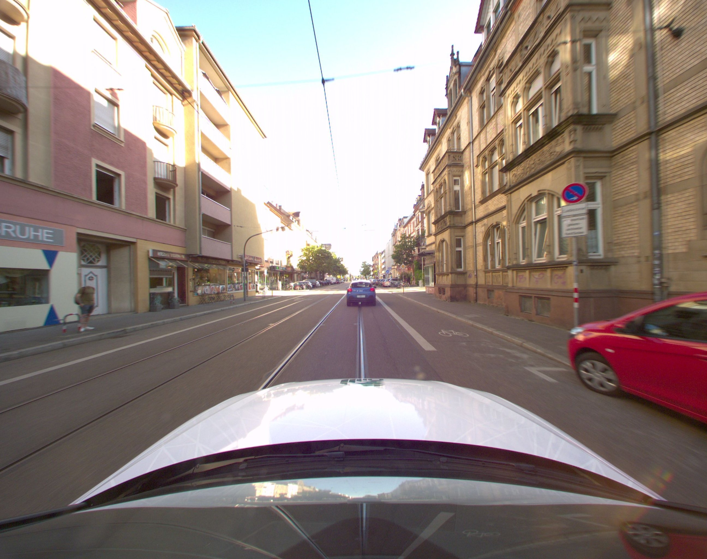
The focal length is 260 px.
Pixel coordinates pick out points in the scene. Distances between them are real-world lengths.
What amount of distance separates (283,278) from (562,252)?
190ft

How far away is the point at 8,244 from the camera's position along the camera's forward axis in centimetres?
844

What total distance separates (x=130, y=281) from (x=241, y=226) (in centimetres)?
1040

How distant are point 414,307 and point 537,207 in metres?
7.41

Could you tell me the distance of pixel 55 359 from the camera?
6.02m

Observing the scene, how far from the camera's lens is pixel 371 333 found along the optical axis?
24.7ft

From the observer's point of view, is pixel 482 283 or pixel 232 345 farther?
pixel 482 283

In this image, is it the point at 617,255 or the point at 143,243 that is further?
the point at 143,243

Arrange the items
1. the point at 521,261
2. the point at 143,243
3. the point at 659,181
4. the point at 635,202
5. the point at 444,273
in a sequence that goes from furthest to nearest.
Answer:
the point at 444,273 > the point at 143,243 > the point at 521,261 > the point at 635,202 > the point at 659,181

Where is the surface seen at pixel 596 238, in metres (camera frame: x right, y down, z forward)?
(6.47, -1.05, 7.20)

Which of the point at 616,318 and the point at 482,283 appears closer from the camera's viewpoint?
the point at 616,318

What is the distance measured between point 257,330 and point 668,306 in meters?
8.65

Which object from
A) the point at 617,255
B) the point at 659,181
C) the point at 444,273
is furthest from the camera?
the point at 444,273

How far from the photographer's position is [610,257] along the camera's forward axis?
686 cm

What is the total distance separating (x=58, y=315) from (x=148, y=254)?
16.2 ft

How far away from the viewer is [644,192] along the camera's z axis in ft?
20.1

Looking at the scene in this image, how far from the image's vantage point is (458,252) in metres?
18.9

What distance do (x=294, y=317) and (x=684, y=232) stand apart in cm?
1120

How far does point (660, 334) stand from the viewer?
2856mm

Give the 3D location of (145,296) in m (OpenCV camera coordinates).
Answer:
(-11.05, 0.95, 13.74)

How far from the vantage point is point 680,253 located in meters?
5.56

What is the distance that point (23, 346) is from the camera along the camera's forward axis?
6.85 m

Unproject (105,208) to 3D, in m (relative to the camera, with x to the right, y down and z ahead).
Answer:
(-11.15, -3.00, 11.69)
